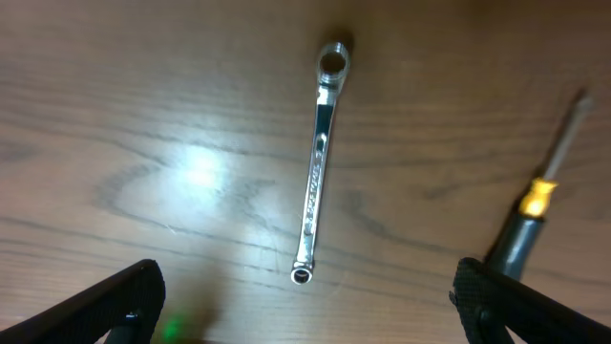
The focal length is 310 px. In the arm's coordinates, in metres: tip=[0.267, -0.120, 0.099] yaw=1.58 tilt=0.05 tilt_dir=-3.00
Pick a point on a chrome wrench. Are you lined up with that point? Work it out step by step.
Chrome wrench: at (334, 57)
Where the gripper would land: (304, 160)
Error right in the image ≈ 0.016 m
Error up in the image ≈ 0.062 m
Image right, in the arm's axes = (cos(yaw), sin(yaw)) = (cos(1.58), sin(1.58)) = (-0.009, 1.000)
Image up, in the arm's axes = (-sin(yaw), cos(yaw)) = (-1.000, -0.009)
Move = error right · image right + error up · image up = 0.016 · (-0.009, 1.000) + 0.062 · (-1.000, -0.009) = (-0.062, 0.015) m
Target = tip + move = (0.267, -0.120) + (-0.062, 0.015) = (0.205, -0.105) m
Length of the move = √((-0.062)² + 0.015²) = 0.064 m
Lined up (within 0.02 m)? 0.064 ≥ 0.02, so no
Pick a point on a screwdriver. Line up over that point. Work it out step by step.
Screwdriver: at (510, 252)
Where the gripper would land: (304, 160)
Error right in the image ≈ 0.135 m
Error up in the image ≈ -0.057 m
Image right, in the arm's axes = (cos(yaw), sin(yaw)) = (cos(1.58), sin(1.58)) = (-0.009, 1.000)
Image up, in the arm's axes = (-sin(yaw), cos(yaw)) = (-1.000, -0.009)
Move = error right · image right + error up · image up = 0.135 · (-0.009, 1.000) + (-0.057) · (-1.000, -0.009) = (0.056, 0.136) m
Target = tip + move = (0.267, -0.120) + (0.056, 0.136) = (0.323, 0.016) m
Length of the move = √(0.056² + 0.136²) = 0.147 m
Lined up to begin with (within 0.02 m)? 0.147 ≥ 0.02, so no
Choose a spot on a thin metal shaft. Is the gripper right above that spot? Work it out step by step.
Thin metal shaft: at (582, 105)
Where the gripper would land: (304, 160)
Error right in the image ≈ 0.159 m
Error up in the image ≈ 0.037 m
Image right, in the arm's axes = (cos(yaw), sin(yaw)) = (cos(1.58), sin(1.58)) = (-0.009, 1.000)
Image up, in the arm's axes = (-sin(yaw), cos(yaw)) = (-1.000, -0.009)
Move = error right · image right + error up · image up = 0.159 · (-0.009, 1.000) + 0.037 · (-1.000, -0.009) = (-0.038, 0.159) m
Target = tip + move = (0.267, -0.120) + (-0.038, 0.159) = (0.229, 0.039) m
Length of the move = √((-0.038)² + 0.159²) = 0.163 m
Lined up (within 0.02 m)? 0.163 ≥ 0.02, so no
